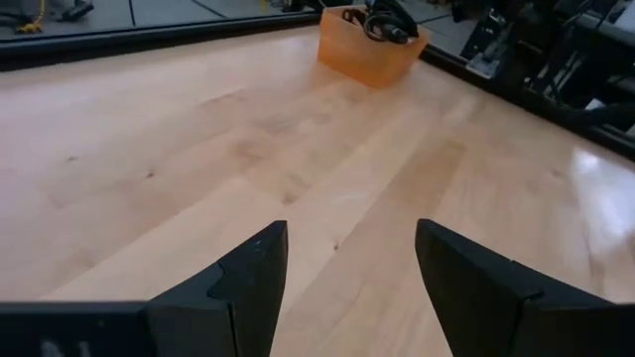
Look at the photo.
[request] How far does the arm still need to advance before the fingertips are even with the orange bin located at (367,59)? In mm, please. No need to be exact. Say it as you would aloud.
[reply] Three hundred seventy-three millimetres
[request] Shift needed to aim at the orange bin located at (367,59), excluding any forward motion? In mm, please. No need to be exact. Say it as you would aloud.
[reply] Right: fifty-three millimetres; up: sixty-two millimetres
